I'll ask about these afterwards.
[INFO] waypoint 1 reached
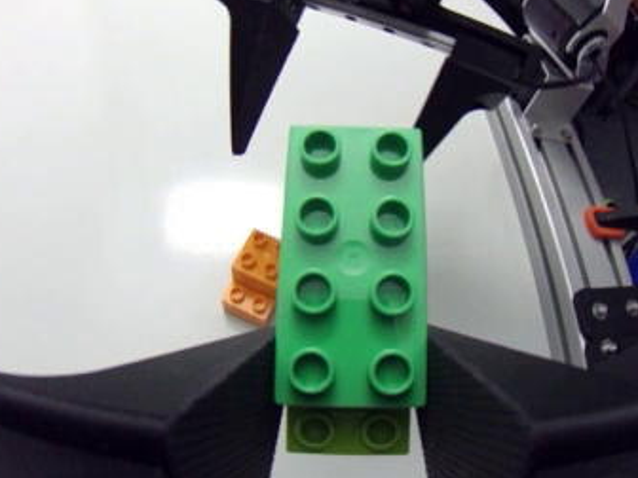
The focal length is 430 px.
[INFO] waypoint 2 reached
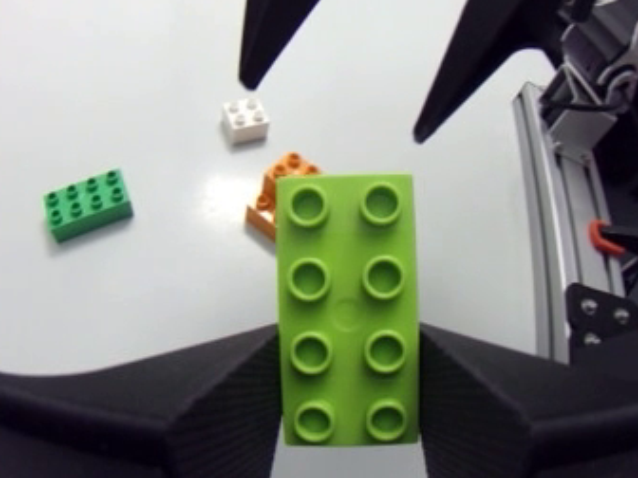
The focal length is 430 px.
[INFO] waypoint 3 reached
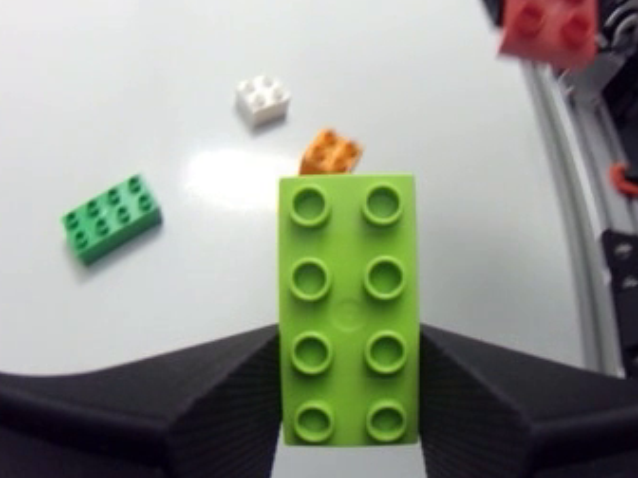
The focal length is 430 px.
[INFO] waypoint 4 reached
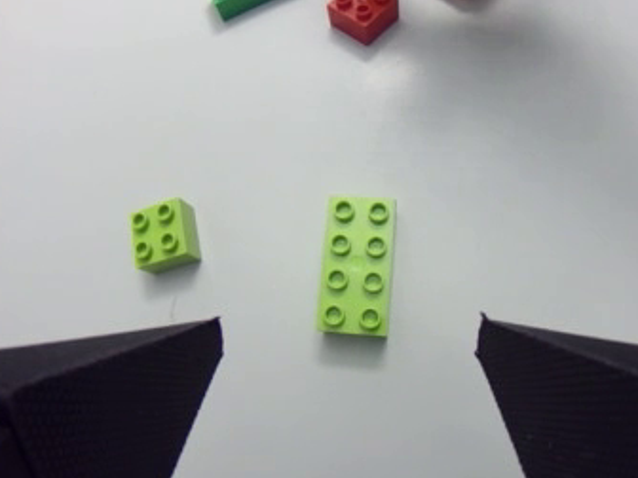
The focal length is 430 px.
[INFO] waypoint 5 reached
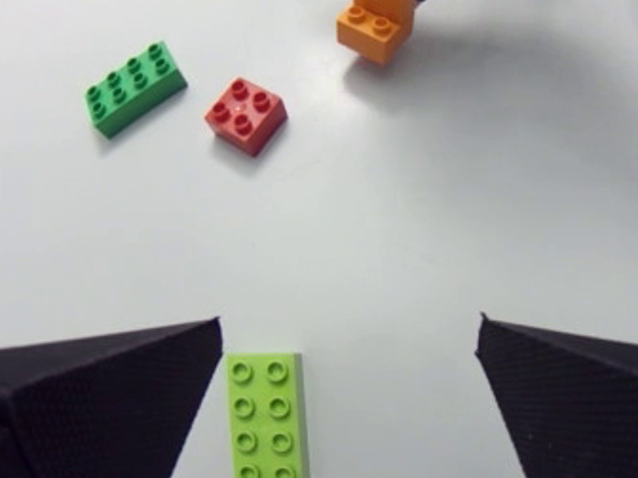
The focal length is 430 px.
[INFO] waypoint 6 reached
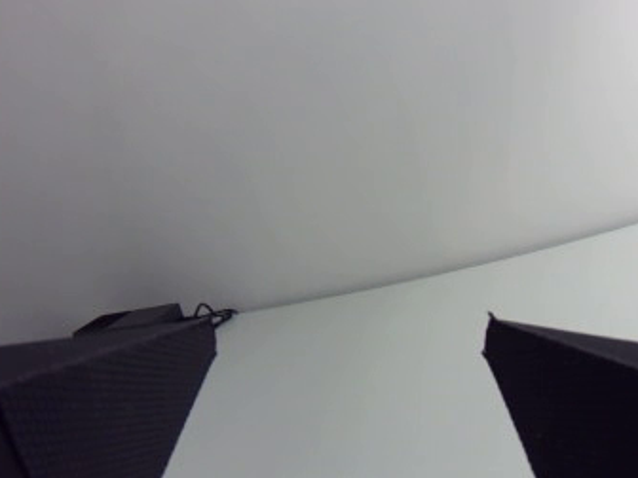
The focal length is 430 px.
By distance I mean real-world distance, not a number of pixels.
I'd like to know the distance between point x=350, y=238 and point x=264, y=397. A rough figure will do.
0.37 m
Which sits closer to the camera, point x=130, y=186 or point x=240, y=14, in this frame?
Point x=240, y=14
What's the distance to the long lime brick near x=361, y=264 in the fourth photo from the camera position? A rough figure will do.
0.19 m
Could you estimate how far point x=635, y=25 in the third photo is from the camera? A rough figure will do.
0.29 m
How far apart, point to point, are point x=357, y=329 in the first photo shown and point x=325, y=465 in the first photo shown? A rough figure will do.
0.19 m
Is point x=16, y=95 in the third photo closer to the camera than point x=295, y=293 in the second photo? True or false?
False
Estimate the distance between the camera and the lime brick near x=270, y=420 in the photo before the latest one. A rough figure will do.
0.18 m
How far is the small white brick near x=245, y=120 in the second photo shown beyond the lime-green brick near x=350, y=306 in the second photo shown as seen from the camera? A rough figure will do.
0.24 m
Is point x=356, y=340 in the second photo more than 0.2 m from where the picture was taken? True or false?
False
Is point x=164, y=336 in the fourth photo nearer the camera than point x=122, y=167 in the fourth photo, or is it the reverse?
Point x=164, y=336 in the fourth photo
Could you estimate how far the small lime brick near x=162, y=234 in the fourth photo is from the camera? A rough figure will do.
0.21 m
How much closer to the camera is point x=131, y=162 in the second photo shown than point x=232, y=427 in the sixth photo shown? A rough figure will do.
0.13 m
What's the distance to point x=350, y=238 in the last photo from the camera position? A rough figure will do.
0.80 m
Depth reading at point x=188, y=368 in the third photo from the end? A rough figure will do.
0.09 m
